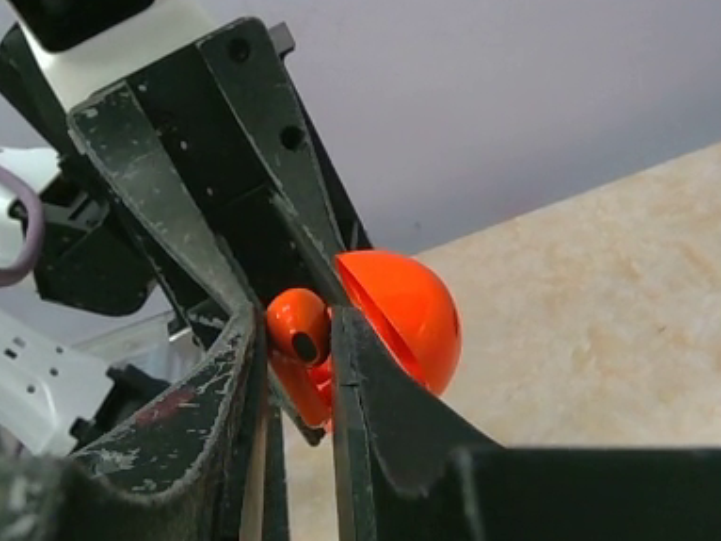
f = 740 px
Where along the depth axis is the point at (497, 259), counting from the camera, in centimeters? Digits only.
71.9
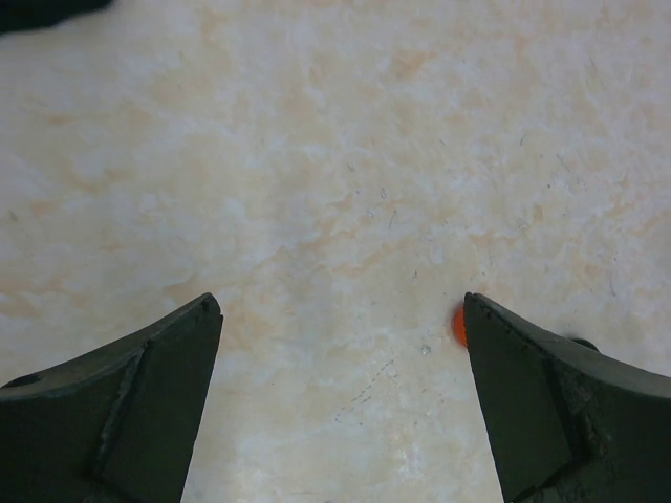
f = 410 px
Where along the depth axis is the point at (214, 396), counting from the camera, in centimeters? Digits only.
30.2
